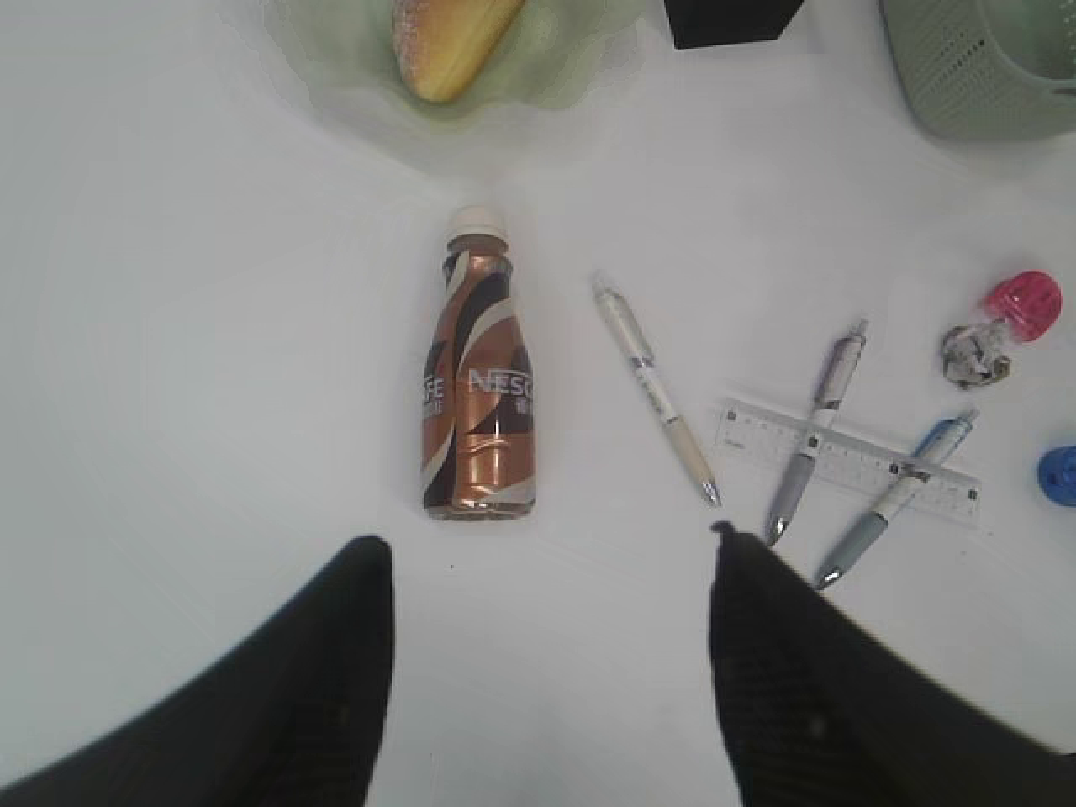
How long is the bottle at (479, 382), measured along its longest visible side, in inches?
Answer: 6.5
How wide is the bottle at (479, 382) where the fingers would close on it, in inches?
Answer: 2.0
Between the bottle at (479, 382) and the ruler, which is further from where the shot was taken?
Answer: ruler
